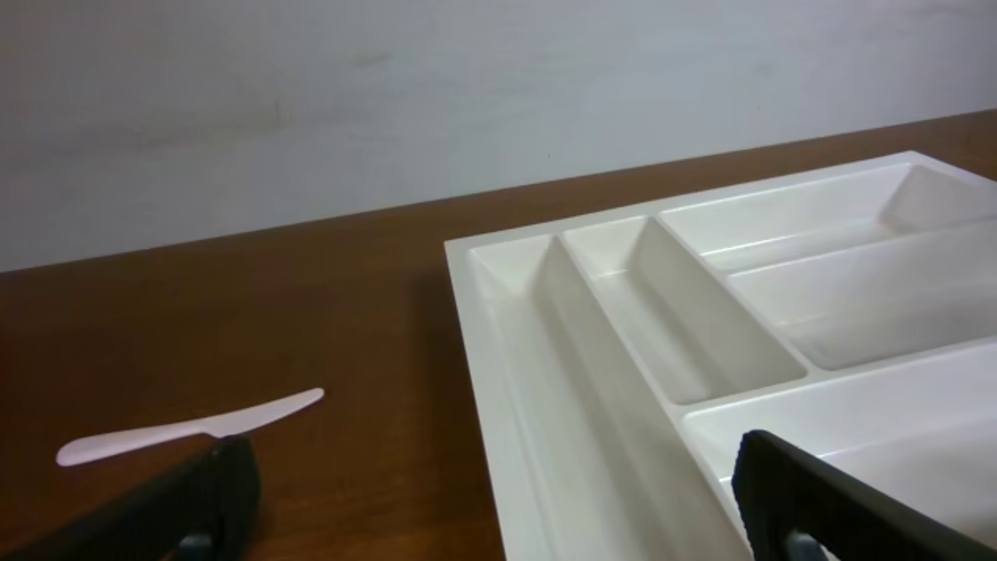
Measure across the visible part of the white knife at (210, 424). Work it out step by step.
Physical size: about 16.9 cm
Edges: (57, 457), (311, 403)
Size in the image = sqrt((311 - 57)^2 + (457 - 403)^2) = 260 px
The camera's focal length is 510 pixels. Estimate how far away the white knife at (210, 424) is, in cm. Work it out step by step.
Depth = focal length * physical size / size in the image = 510 * 16.9 / 260 = 33.1 cm
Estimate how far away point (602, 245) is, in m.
0.425
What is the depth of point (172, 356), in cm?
42.0
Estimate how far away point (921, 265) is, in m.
0.359
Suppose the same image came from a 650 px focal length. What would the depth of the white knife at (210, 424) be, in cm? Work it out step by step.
Depth = focal length * physical size / size in the image = 650 * 16.9 / 260 = 42.2 cm
